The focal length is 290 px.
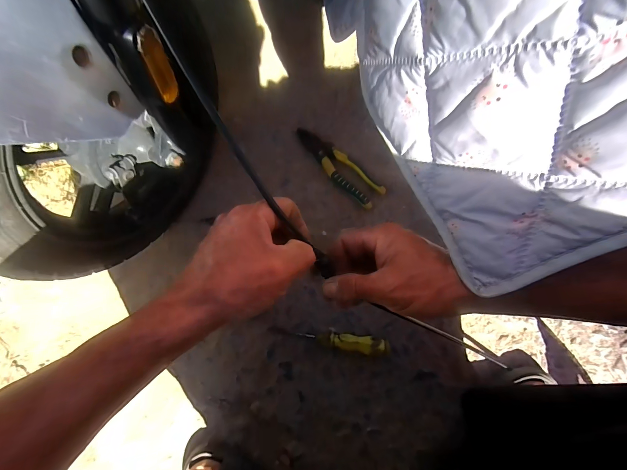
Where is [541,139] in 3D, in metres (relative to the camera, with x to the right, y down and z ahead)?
(0.127, -0.053, 0.161)

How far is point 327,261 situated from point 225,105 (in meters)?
0.44

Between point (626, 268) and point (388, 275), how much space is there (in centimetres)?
14.3

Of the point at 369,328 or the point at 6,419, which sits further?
the point at 369,328

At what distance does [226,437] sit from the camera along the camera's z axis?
0.49m

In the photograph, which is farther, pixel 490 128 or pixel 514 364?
pixel 514 364

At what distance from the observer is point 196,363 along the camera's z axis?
50.9 centimetres

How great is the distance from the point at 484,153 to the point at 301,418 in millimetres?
494

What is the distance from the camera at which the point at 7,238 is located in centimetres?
25.8

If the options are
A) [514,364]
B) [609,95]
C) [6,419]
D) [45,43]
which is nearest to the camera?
[609,95]

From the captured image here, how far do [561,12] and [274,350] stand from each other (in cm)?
51.8

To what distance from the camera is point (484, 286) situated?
20.8 centimetres

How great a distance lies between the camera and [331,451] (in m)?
0.49

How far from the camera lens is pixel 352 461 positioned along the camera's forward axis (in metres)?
0.48

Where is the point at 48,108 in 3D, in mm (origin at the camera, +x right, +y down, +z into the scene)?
(-194, -93, 212)

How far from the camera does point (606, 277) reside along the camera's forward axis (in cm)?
18.2

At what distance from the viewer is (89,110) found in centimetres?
23.8

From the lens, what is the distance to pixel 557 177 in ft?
0.55

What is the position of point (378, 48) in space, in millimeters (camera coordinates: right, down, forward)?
(47, -134, 207)

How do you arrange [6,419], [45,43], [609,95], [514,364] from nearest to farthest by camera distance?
1. [609,95]
2. [6,419]
3. [45,43]
4. [514,364]

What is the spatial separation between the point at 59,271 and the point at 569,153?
0.48 m

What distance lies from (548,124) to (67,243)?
0.46 meters

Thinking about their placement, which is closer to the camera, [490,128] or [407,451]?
[490,128]
